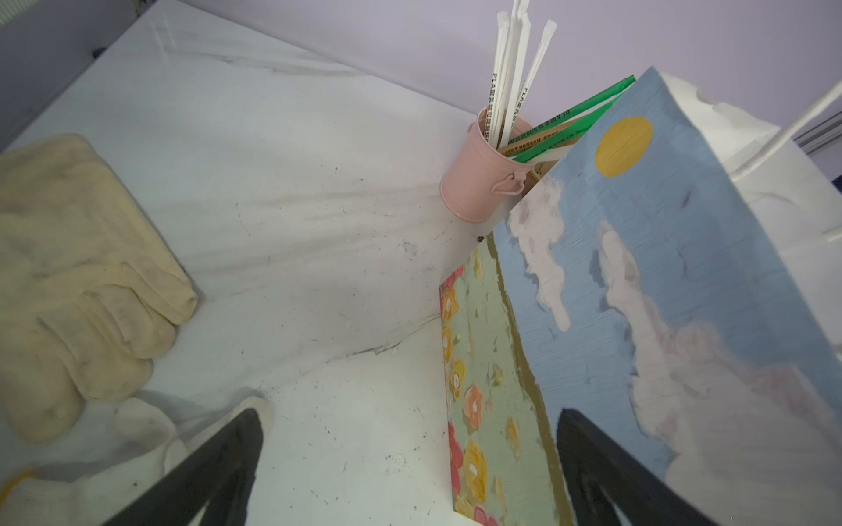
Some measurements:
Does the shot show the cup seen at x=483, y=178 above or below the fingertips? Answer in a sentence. The cup seen at x=483, y=178 appears above the fingertips in the shot.
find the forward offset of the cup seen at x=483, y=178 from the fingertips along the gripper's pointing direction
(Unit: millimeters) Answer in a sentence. The along-axis distance from the fingertips to the cup seen at x=483, y=178 works out to 308 mm.
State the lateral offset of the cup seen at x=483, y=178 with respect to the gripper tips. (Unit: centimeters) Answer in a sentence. To line the gripper up with the cup seen at x=483, y=178, it needs to move 9.2 cm to the right.
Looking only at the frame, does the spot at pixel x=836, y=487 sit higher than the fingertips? No.
